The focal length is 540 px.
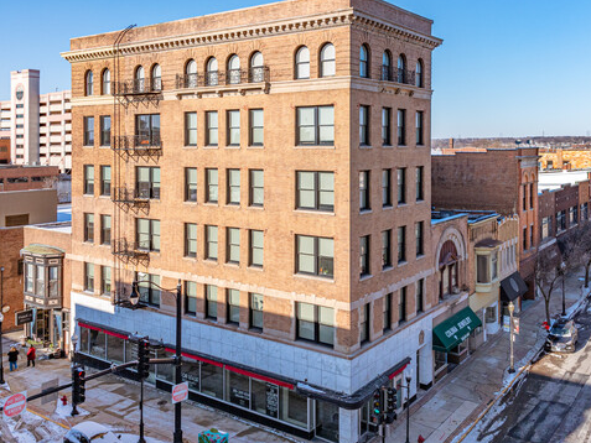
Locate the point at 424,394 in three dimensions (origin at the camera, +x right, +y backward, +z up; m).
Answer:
(7.40, -30.84, -9.90)

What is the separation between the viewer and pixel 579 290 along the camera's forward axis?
52727 mm

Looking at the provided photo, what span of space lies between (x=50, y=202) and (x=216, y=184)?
1009 inches

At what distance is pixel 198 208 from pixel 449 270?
1628cm

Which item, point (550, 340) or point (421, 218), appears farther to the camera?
point (550, 340)

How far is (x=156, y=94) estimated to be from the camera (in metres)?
32.0

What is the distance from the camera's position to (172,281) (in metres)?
32.3

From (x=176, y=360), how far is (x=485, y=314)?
24578 millimetres

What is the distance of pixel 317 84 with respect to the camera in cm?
2549

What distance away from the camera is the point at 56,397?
31.8 metres

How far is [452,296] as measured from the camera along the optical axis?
34.6 meters

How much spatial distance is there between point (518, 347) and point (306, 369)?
19167 mm

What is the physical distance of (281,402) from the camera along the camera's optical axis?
2764cm

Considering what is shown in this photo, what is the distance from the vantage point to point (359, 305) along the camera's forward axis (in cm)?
2565

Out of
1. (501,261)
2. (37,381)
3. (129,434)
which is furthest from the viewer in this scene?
(501,261)

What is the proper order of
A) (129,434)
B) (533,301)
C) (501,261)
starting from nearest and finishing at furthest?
(129,434) < (501,261) < (533,301)

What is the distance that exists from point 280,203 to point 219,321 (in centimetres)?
779

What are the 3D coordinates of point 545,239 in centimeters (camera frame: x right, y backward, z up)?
(2528, -5324, -181)

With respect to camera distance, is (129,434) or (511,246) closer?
(129,434)

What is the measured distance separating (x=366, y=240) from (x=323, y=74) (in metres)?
8.25

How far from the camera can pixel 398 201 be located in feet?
94.2

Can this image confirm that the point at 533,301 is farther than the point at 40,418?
Yes

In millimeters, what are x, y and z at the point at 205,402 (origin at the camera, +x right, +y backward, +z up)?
(-5016, -30954, -10139)
